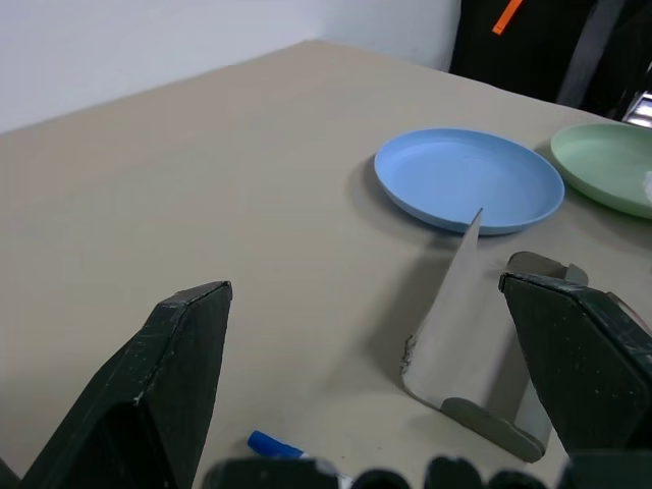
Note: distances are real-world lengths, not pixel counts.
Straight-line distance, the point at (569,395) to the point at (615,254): 35.3 cm.
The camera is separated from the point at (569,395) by 7.7 cm.
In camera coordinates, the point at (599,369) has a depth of 6.8 cm.
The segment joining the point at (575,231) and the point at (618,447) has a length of 36.9 cm.
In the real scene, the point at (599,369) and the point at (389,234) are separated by 30.4 cm, point to point.
